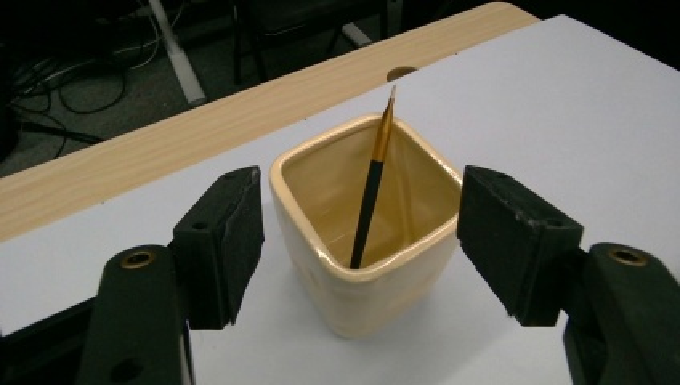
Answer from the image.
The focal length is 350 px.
Q1. the depth at the slim black-and-gold brush @ (x=369, y=188) (centimetres)? Number only.
A1. 19.9

Q2. the depth at the point at (x=623, y=223) (centimetres)? Number only.
A2. 28.2

Q3. the depth at the point at (x=141, y=40) (centimetres)? Number only.
A3. 159.9

Q4. the depth at the point at (x=231, y=222) (centimetres)? Number only.
A4. 7.8

Q5. the depth at the point at (x=146, y=361) (centimetres)? Number only.
A5. 4.9

Q6. the depth at the point at (x=403, y=61) (centimetres)? Number only.
A6. 45.0

